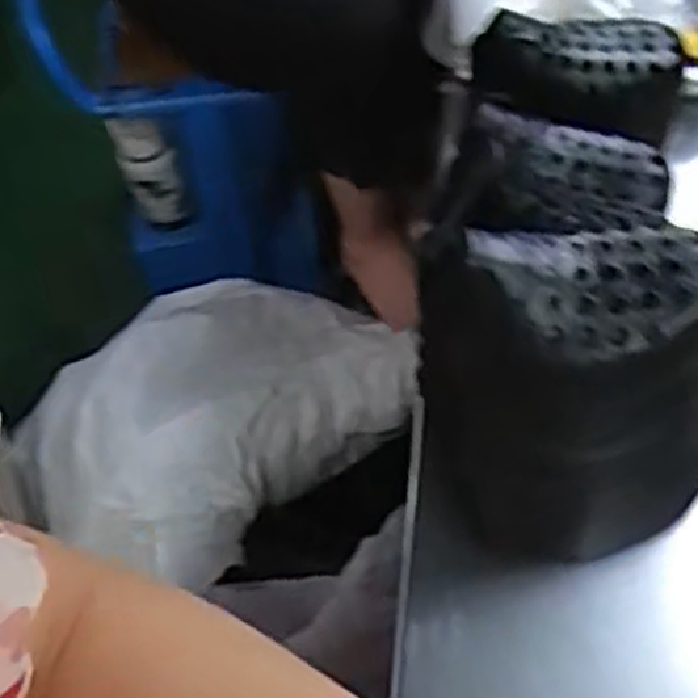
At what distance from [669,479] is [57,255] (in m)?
1.397

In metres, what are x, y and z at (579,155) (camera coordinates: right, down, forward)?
(0.151, -0.127, 0.669)

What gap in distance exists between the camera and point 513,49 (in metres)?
0.684

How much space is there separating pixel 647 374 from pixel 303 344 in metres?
0.647

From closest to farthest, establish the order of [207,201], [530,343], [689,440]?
[530,343] → [689,440] → [207,201]

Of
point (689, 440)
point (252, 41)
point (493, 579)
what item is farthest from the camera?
point (252, 41)

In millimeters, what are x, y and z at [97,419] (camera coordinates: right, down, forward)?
(-256, 71, 1072)

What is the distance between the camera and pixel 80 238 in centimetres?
173.2

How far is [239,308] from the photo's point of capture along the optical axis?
1204 mm

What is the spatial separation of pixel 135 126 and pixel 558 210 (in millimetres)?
814

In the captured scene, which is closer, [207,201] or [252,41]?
[252,41]

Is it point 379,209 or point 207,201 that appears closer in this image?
point 379,209

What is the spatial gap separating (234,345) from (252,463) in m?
0.171

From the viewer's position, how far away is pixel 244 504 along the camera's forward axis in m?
1.022

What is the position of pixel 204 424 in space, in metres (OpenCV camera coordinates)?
(-0.145, 0.075, 1.048)

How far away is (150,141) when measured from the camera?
49.73 inches

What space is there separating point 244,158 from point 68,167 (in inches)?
20.23

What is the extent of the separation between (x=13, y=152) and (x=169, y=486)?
0.893 meters

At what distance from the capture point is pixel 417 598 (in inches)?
25.99

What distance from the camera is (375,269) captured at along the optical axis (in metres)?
1.260

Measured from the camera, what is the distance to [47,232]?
178.7 centimetres

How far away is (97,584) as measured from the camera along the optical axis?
1.099 feet

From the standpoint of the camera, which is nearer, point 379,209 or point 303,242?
point 379,209
